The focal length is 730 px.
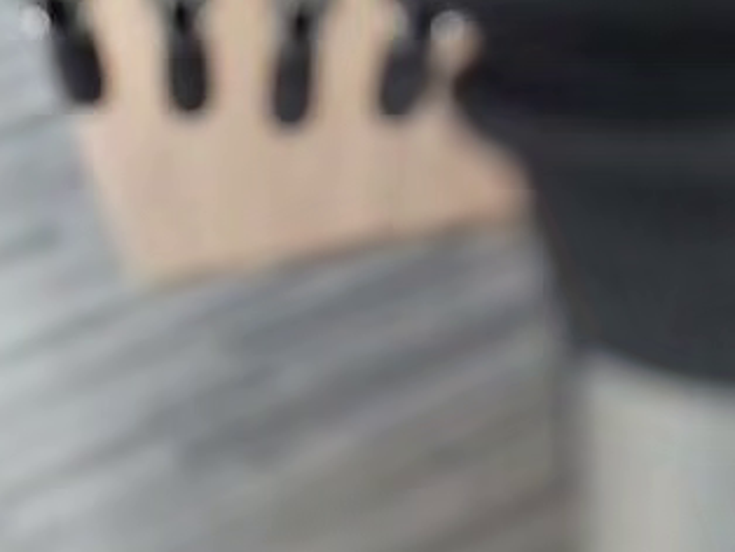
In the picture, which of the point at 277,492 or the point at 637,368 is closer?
the point at 637,368

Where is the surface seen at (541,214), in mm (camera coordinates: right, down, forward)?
(18, -6, 82)

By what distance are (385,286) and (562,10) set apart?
567 mm

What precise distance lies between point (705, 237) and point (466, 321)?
54.8 cm

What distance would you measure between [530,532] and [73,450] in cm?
34.3

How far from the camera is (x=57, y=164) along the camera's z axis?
71.0cm

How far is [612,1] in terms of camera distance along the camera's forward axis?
6.7cm

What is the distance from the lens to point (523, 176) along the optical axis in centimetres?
8.1

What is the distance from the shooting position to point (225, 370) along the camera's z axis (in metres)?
0.581

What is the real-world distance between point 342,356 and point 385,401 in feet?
0.168

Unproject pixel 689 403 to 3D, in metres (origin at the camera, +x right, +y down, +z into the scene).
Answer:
(0.036, 0.015, 0.087)

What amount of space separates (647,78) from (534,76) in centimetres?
1.0

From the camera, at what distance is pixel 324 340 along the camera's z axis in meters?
0.602

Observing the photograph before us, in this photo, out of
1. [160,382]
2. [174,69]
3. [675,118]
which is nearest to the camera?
[675,118]

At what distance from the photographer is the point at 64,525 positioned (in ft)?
1.641

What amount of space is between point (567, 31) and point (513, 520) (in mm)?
501

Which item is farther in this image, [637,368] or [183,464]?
[183,464]

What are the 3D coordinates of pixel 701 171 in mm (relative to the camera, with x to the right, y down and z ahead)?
(28, -9, 70)

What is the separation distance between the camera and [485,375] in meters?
0.589

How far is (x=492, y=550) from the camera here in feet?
1.675

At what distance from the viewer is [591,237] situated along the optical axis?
0.080 meters

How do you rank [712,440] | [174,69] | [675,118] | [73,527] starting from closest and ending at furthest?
[675,118] < [712,440] < [174,69] < [73,527]

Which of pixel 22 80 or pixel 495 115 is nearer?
pixel 495 115
